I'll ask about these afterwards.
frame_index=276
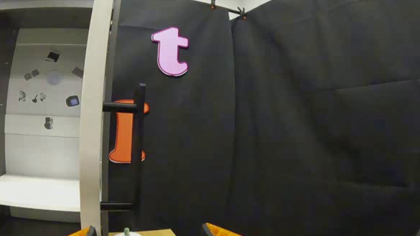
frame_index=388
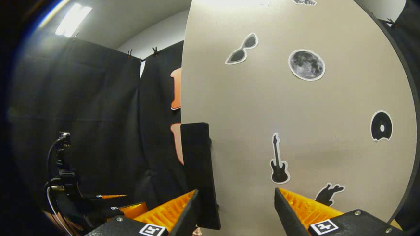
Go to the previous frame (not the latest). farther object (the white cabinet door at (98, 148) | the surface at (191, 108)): surface at (191, 108)
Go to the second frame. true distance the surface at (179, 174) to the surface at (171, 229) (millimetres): 643
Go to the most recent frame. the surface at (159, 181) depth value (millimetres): 713
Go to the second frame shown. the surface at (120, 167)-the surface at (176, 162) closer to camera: surface at (176, 162)
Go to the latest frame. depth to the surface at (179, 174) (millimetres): 665
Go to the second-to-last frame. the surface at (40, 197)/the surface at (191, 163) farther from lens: surface at (191, 163)
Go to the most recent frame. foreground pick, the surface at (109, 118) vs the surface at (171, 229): surface at (171, 229)
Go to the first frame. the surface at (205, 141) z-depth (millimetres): 1042
